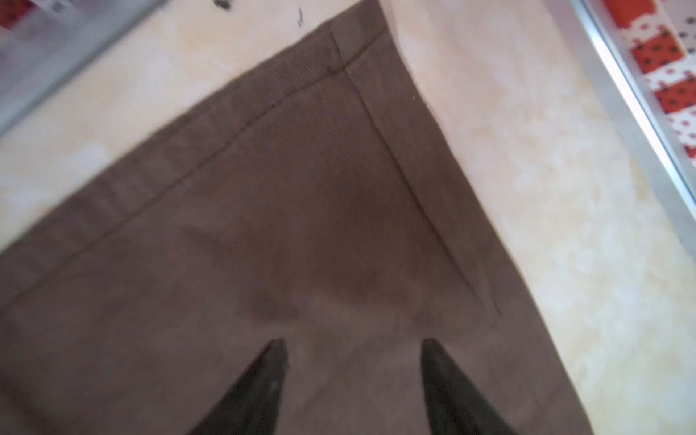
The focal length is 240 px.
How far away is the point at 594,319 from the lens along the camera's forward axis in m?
0.137

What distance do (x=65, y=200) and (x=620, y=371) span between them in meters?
0.287

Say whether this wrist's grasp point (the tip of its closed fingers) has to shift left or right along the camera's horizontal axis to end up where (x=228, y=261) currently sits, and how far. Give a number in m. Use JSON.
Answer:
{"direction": "left", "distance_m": 0.054}

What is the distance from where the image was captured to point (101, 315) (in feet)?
0.328

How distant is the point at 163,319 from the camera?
0.340ft

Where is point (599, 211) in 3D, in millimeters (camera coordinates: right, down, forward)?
(135, -2, 133)

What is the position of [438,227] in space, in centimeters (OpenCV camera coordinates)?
(4.2, 0.5, 11.9)

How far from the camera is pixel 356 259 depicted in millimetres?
114

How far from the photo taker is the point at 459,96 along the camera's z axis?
118mm

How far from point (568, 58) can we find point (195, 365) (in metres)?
0.227

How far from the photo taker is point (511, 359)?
13.0 cm

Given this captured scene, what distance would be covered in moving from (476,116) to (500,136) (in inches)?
0.61

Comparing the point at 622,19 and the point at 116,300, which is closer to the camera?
the point at 116,300

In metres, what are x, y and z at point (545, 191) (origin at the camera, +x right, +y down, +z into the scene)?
(0.101, -0.011, 0.128)

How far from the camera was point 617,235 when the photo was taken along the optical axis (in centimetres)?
13.6

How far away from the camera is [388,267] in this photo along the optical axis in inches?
4.58

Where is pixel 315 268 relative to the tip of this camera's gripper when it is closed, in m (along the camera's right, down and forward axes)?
(-0.017, -0.028, 0.016)

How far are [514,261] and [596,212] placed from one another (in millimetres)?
54

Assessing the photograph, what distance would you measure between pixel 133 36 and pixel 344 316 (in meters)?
0.141

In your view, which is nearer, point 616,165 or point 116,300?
point 116,300

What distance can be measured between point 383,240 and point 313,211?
0.115 feet

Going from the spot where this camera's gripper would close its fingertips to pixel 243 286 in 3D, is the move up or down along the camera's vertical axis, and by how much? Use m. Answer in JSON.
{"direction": "up", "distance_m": 0.021}

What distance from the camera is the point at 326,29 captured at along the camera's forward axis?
0.107 m

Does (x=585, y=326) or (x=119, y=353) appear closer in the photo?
(x=119, y=353)

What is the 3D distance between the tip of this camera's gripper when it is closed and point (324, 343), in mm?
24
